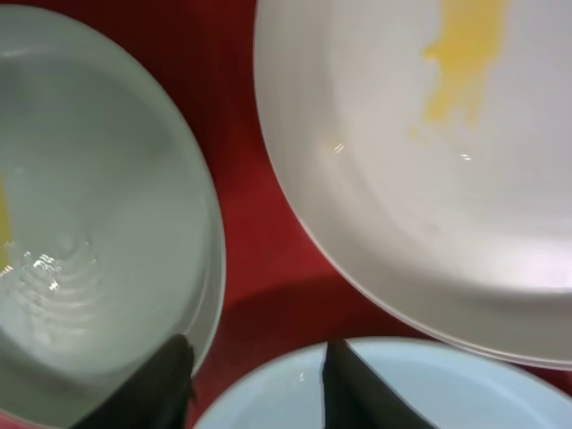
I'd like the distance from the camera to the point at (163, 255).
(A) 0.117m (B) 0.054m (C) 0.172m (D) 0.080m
(C) 0.172m
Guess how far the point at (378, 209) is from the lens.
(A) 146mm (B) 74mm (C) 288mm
(A) 146mm
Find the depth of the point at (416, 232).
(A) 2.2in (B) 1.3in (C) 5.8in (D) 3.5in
(C) 5.8in
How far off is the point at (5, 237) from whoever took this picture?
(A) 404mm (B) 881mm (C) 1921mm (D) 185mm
(D) 185mm
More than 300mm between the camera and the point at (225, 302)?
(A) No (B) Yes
(A) No
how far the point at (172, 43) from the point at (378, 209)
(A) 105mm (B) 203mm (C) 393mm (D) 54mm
(A) 105mm
